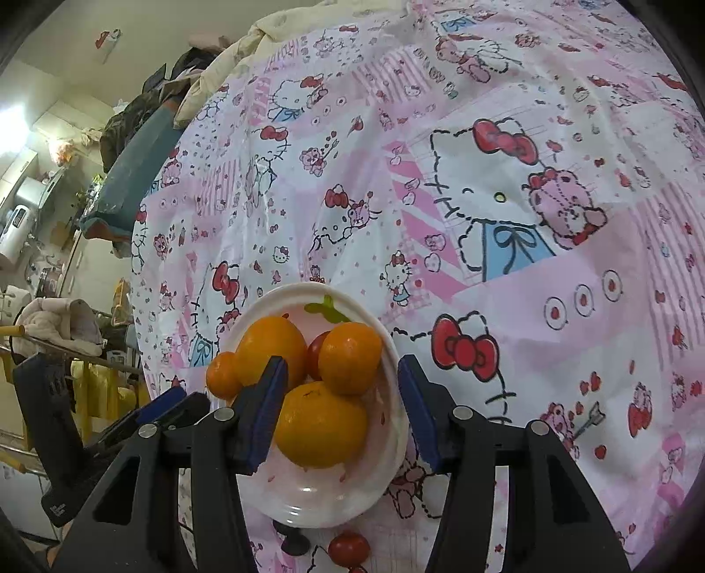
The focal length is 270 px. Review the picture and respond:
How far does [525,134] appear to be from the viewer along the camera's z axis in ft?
0.47

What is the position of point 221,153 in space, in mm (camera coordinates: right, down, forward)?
(-211, -246, 399)

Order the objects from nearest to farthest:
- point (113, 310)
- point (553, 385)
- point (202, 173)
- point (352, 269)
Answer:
point (553, 385) → point (352, 269) → point (202, 173) → point (113, 310)

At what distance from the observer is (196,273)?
0.34m

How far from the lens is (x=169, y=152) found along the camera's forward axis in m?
0.50

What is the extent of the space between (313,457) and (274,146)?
33.3 cm

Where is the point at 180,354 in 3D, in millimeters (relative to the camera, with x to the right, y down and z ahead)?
(-208, 79, 301)

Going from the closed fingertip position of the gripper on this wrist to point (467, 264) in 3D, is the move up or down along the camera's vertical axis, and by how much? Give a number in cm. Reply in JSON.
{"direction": "up", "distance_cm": 5.5}

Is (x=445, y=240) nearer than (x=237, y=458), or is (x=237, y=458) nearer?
(x=237, y=458)

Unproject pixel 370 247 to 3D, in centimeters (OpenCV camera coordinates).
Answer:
(2.2, -3.6, 20.9)

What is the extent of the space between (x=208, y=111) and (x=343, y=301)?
551 millimetres

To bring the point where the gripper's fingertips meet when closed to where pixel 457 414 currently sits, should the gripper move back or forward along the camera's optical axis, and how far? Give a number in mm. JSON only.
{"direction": "back", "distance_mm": 56}

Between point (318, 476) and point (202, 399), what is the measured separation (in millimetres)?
107

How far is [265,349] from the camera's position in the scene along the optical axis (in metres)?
0.18

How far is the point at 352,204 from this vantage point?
0.23m

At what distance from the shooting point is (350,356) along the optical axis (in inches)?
5.77

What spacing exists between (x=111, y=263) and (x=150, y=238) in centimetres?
228.9

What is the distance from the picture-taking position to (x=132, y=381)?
1532 millimetres

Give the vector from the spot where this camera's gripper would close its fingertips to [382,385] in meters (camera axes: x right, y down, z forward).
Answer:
(0.025, 0.022, 0.038)

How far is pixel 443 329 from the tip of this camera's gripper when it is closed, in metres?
0.07

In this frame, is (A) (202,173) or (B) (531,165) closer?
(B) (531,165)

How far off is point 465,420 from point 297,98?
1.492 feet

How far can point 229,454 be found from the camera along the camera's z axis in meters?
0.06

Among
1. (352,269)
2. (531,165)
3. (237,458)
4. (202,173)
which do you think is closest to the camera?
(237,458)

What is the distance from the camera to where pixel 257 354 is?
185 millimetres

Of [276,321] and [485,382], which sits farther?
[276,321]

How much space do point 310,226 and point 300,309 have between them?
0.266ft
